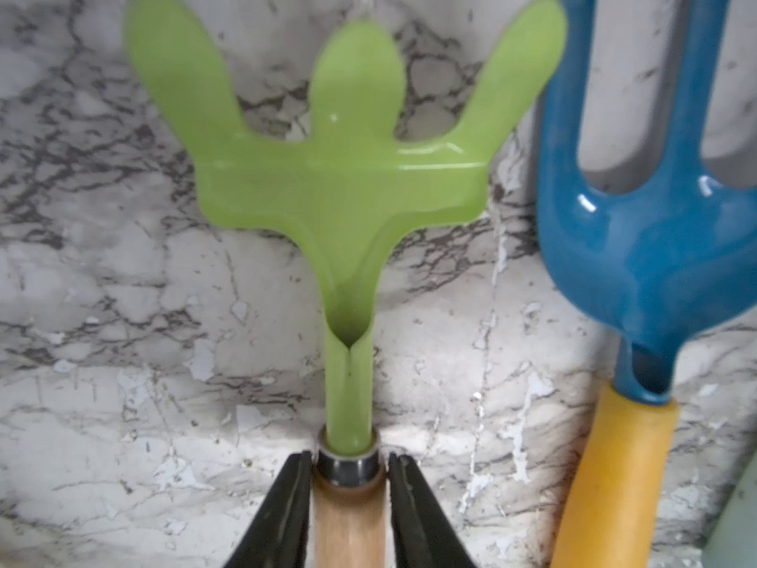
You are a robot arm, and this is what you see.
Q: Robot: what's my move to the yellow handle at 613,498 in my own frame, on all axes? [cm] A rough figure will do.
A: 8 centimeters right, 1 centimeter down, 0 centimeters back
